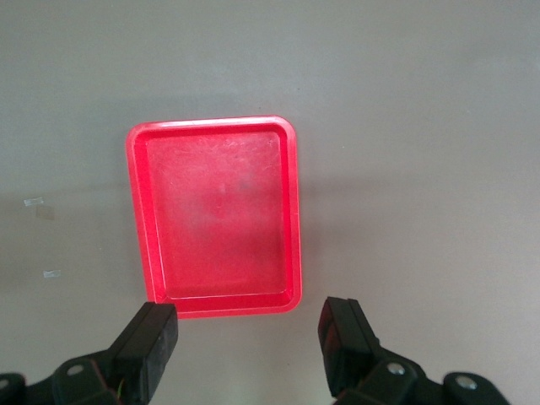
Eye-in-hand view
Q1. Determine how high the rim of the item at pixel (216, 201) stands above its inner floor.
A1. 28 mm

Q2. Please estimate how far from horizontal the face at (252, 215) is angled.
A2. 0°

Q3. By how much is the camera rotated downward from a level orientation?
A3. 78°

